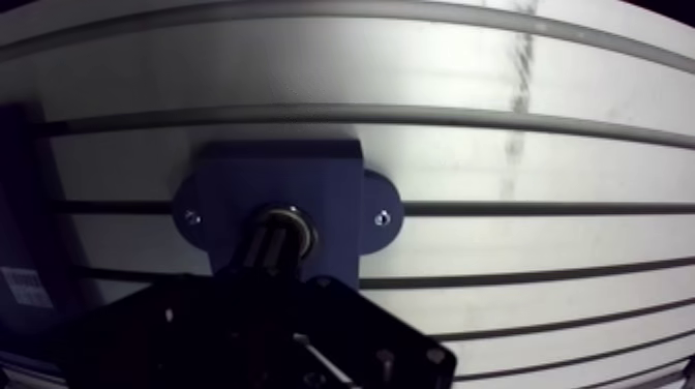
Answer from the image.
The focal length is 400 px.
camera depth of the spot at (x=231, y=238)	182 millimetres
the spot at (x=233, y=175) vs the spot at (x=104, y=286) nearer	The spot at (x=233, y=175)
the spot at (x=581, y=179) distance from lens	198 millimetres
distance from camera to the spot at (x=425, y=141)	188 millimetres
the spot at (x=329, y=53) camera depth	167 millimetres
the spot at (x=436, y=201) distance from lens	203 millimetres
